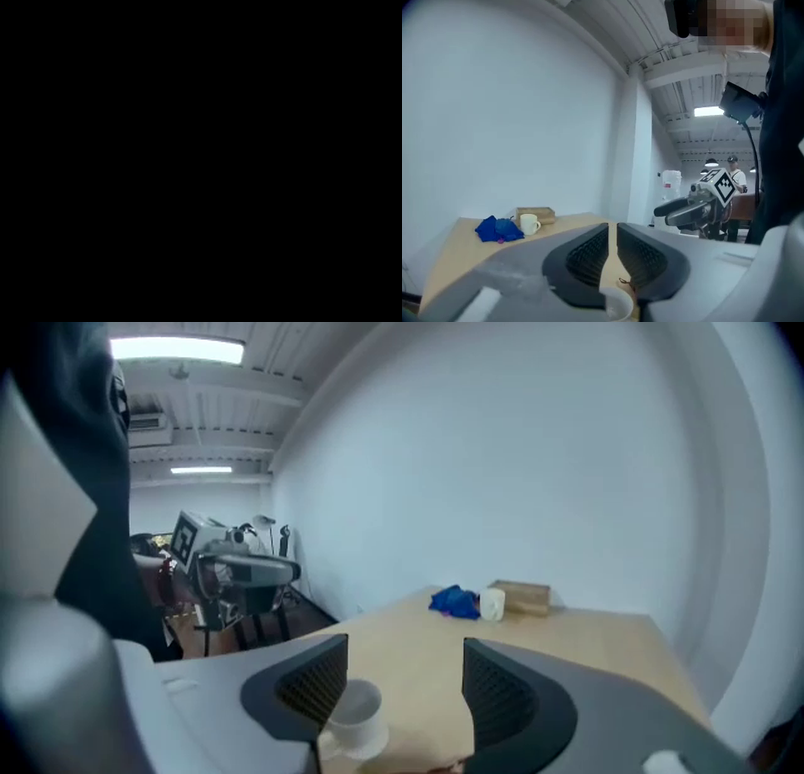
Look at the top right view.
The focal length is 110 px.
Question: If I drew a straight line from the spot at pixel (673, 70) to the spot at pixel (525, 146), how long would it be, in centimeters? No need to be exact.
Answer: 172 cm.

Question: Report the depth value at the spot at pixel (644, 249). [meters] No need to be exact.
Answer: 0.06 m.

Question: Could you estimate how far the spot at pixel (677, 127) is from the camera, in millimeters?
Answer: 2246 mm.

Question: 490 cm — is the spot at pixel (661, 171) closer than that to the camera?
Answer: Yep.

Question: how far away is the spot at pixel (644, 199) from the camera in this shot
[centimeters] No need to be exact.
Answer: 120 cm.

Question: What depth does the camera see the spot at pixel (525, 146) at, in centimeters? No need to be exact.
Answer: 65 cm.

